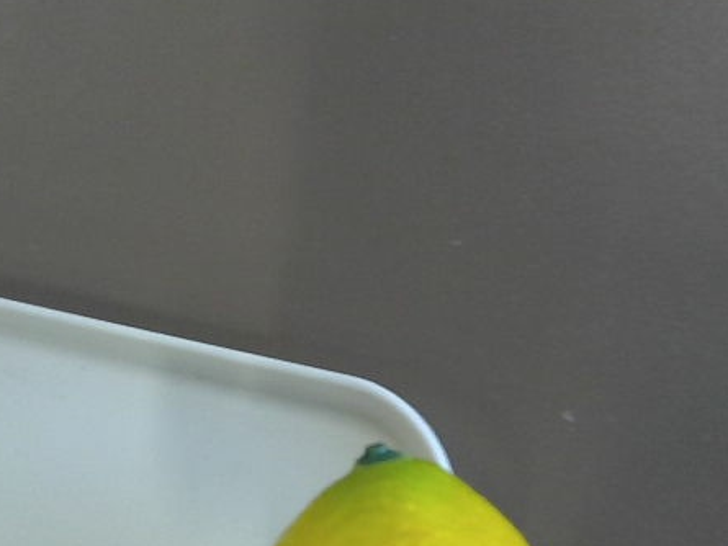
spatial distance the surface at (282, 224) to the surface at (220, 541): 97mm.
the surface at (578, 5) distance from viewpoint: 229mm.
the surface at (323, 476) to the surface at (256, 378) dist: 35mm.
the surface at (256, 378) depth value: 222mm.
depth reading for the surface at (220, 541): 215mm.
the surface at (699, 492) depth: 194mm.
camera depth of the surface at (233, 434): 221mm.
